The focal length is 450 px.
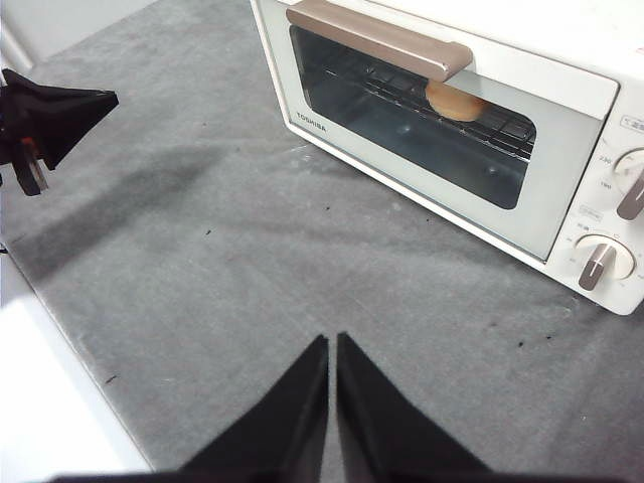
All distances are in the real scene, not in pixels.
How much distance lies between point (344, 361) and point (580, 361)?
30.3 centimetres

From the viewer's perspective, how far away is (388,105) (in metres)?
0.504

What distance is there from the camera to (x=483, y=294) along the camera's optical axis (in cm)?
38.0

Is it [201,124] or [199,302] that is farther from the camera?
[201,124]

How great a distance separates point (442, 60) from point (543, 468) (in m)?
0.268

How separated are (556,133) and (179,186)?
1.258ft

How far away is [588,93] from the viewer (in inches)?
9.16

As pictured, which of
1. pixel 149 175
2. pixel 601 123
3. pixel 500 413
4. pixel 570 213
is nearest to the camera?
pixel 601 123

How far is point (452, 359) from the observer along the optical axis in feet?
1.156

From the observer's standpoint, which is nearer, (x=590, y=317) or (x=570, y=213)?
(x=570, y=213)

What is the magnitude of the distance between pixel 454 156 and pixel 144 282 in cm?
32.1

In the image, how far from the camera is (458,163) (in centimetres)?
42.9

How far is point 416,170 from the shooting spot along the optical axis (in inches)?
15.71

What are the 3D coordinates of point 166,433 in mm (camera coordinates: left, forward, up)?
(125, 349, -148)

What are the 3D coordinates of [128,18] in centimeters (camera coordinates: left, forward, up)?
(33.2, 75.1, 36.6)

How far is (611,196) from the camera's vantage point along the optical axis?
10.41 inches

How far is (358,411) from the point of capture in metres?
0.083
